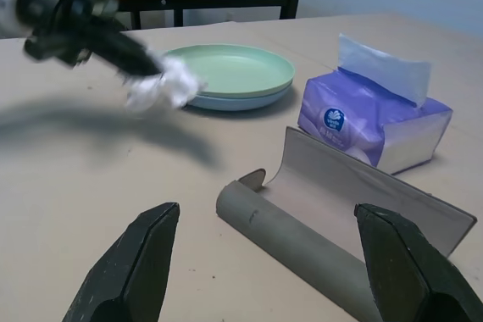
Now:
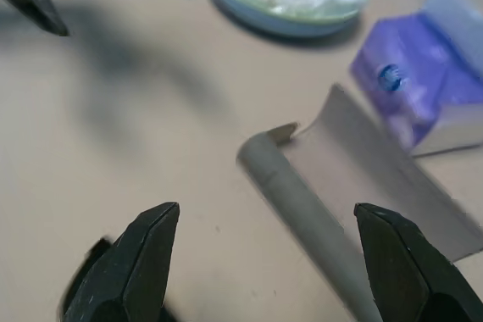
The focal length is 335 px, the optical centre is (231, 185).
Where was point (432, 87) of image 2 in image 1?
[370, 116]
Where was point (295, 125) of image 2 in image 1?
[263, 171]
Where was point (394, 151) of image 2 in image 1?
[358, 167]
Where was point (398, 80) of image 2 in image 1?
[342, 117]
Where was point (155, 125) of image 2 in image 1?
[131, 198]
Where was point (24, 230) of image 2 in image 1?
[2, 320]
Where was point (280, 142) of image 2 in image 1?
[255, 190]
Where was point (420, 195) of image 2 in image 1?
[395, 199]
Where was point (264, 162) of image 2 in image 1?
[244, 204]
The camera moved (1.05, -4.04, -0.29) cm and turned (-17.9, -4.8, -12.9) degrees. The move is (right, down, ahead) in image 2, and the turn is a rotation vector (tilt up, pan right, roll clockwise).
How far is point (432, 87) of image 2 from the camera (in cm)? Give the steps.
In image 1: (370, 116)
Lens distortion: small
With the camera's turn undone = (370, 116) rotated by (17.9, 4.8, 12.9) degrees = (449, 34)
Parallax in y = 34 - 87 = -53 px
Pixels from centre = 34 - 185 = -151 px
Depth = (focal length * move down - pixels from centre * move ahead) / parallax = (335 * (-4.04) - (-151) * (-0.29)) / (-53) = (-1353.4 - 43.79) / (-53) = -1397.19 / (-53) = 26.4 cm
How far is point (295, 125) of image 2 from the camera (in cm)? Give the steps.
In image 1: (263, 171)
Lens distortion: small
With the camera's turn undone = (263, 171) rotated by (17.9, 4.8, 12.9) degrees = (309, 73)
Parallax in y = 73 - 125 = -52 px
Pixels from centre = 73 - 185 = -112 px
Depth = (focal length * move down - pixels from centre * move ahead) / parallax = (335 * (-4.04) - (-112) * (-0.29)) / (-52) = (-1353.4 - 32.48) / (-52) = -1385.88 / (-52) = 26.7 cm
